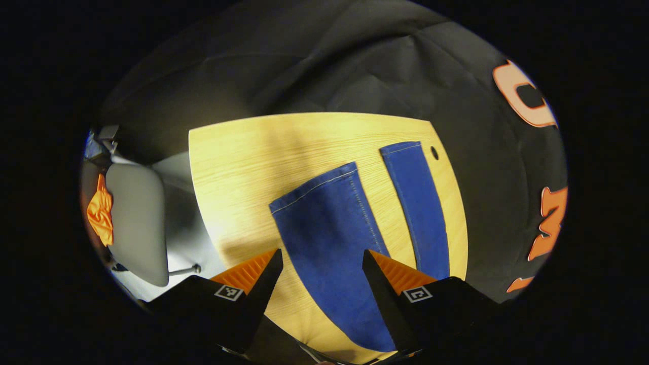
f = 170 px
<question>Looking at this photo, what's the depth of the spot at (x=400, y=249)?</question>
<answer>approx. 29.4cm</answer>
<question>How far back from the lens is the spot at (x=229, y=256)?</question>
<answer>approx. 16.0cm</answer>
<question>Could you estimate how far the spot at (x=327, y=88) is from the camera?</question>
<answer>approx. 70.6cm</answer>
